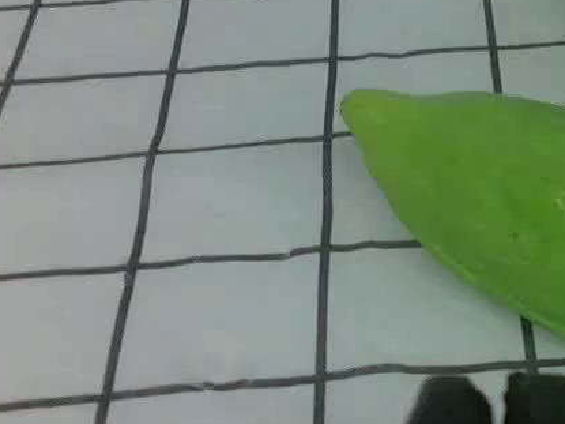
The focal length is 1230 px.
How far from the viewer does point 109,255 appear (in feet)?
1.042

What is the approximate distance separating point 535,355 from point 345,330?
0.045m

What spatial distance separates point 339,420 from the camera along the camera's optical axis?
271 millimetres

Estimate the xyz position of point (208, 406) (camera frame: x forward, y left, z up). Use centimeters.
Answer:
(27.9, 1.6, -4.3)

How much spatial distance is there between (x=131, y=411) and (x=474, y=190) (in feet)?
0.295

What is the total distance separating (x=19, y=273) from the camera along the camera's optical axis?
318mm

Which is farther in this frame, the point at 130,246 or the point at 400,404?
the point at 130,246

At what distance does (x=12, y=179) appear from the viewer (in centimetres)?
34.3

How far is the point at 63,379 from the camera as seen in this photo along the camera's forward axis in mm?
291

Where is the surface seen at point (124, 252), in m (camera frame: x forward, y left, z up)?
(0.318, 0.039, -0.010)

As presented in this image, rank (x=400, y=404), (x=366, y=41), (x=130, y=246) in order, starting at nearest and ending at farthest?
(x=400, y=404) → (x=130, y=246) → (x=366, y=41)

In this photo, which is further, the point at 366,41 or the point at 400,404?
the point at 366,41

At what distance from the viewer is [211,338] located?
0.293m

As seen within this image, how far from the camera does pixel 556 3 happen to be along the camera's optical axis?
0.370m

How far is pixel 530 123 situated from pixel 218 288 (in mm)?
87

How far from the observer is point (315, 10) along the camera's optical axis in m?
0.383

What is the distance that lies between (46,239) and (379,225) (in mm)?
84

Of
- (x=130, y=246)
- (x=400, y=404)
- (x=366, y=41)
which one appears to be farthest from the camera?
(x=366, y=41)

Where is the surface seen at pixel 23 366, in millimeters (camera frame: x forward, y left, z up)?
(296, 58, -35)

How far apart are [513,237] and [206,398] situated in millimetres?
78

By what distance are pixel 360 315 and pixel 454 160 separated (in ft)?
0.149

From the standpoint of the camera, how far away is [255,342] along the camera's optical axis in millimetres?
290
